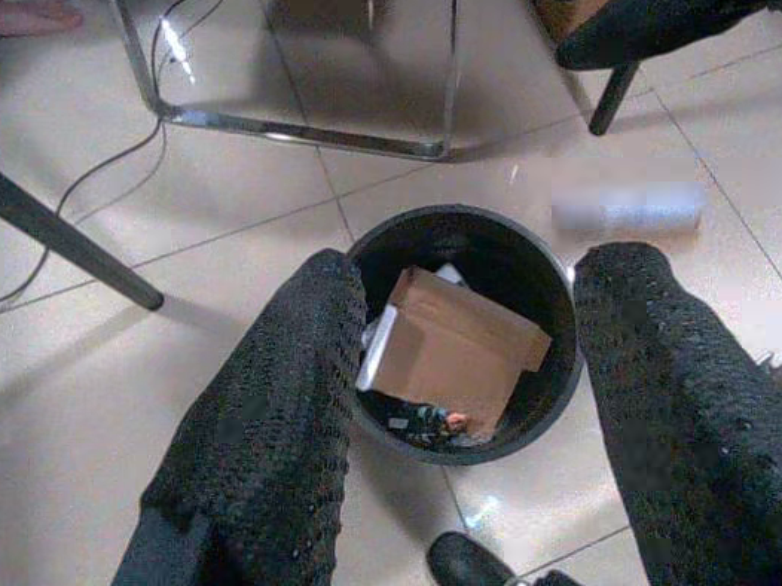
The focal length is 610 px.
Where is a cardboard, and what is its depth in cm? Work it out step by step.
Pixel: (460, 348)
Edge pixels: (431, 404), (481, 296)
Span in the image = √((481 - 431)² + (404 - 296)²) = 119 px
Physical span ≈ 13.5 cm
Distance = focal length × physical span / span in the image = 610 × 13.5 / 119 = 69.2 cm
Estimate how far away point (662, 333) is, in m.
0.072
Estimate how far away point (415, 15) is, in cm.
103.3
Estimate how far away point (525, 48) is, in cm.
101.0
